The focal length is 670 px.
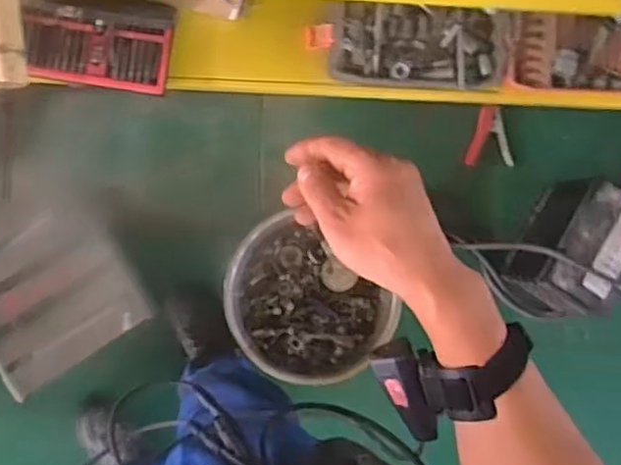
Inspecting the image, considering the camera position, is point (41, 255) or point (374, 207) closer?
point (374, 207)

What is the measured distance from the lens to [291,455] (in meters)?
0.637

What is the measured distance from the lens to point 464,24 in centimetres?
122.9

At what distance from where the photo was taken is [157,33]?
1117 millimetres

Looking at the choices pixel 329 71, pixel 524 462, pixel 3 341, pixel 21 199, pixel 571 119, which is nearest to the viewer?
pixel 524 462

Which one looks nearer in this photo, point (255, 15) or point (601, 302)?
point (255, 15)

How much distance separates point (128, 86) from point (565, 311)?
1.029 m

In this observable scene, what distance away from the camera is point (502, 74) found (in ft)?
4.087

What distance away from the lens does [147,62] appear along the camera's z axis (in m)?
1.125

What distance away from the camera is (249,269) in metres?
1.368

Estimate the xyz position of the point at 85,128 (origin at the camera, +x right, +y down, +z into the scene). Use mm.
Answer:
(-480, -223, 1382)

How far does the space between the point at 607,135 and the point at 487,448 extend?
1213 mm

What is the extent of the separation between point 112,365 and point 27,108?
559 mm

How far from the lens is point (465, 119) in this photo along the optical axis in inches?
60.32

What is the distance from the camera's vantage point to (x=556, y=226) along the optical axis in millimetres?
1383

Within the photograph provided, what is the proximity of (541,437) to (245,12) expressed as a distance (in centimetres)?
90.6

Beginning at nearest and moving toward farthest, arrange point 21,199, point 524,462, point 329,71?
point 524,462 < point 329,71 < point 21,199

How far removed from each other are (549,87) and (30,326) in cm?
101.1

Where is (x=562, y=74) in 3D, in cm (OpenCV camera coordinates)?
(45.0, -28.6, 125.5)

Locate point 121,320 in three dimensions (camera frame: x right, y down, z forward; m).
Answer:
(-0.318, 0.147, 1.090)

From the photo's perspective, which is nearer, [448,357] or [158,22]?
[448,357]

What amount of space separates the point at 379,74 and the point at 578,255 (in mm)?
537

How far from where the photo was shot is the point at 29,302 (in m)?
1.072
